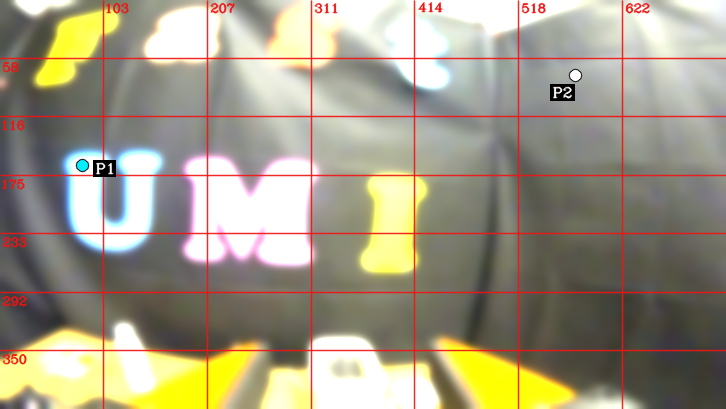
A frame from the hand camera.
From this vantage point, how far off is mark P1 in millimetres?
673 millimetres
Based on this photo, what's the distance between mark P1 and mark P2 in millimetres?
1630 millimetres
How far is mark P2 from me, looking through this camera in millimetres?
841 millimetres
